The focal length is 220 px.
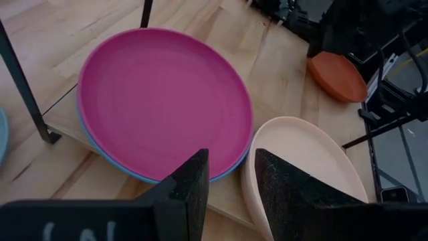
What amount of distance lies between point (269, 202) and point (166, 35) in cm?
26.3

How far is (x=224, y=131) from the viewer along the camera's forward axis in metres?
0.27

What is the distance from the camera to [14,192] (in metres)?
0.21

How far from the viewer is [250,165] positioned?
25.3 cm

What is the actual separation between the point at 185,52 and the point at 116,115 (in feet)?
0.44

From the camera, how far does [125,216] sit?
0.03 m

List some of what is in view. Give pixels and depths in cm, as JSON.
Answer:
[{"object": "magenta plate", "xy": [160, 100], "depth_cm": 25.7}]

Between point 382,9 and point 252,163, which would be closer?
point 252,163

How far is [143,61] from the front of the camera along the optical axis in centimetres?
27.0

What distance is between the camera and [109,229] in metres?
0.04

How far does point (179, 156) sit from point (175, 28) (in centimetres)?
30.8

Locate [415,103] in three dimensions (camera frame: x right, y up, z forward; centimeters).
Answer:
(66.8, 6.4, 71.5)

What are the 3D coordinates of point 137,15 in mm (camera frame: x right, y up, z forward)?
(-148, 202, 408)

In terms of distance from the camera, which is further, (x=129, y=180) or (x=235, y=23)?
(x=235, y=23)

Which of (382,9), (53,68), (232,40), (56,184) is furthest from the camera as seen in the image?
(232,40)

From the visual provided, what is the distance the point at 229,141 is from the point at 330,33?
336mm

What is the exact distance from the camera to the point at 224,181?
0.850 ft

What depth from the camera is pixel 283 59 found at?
21.97 inches
